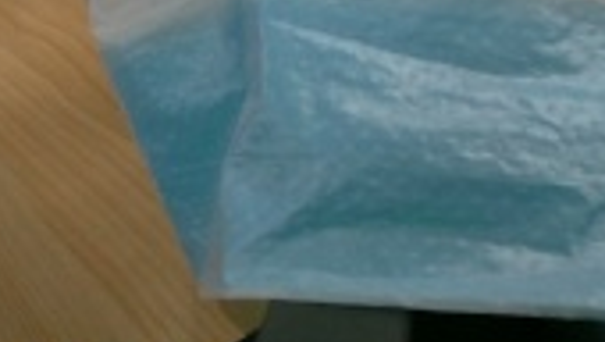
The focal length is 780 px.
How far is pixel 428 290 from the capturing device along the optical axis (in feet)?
0.22

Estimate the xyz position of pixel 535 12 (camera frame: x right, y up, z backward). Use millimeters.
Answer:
(23, 15, -73)

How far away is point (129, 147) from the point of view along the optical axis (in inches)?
14.59

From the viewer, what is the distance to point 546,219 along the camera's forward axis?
0.221 feet

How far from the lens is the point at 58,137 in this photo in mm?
386

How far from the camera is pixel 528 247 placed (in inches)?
2.65

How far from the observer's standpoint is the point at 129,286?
11.87 inches

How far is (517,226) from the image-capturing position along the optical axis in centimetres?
6.8

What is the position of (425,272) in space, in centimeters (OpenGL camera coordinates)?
(1.1, -0.9, -6.8)

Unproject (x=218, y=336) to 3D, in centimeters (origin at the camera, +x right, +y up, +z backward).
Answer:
(-2.8, -5.6, -27.8)

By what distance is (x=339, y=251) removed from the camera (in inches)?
2.79

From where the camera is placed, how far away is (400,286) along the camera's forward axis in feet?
0.22
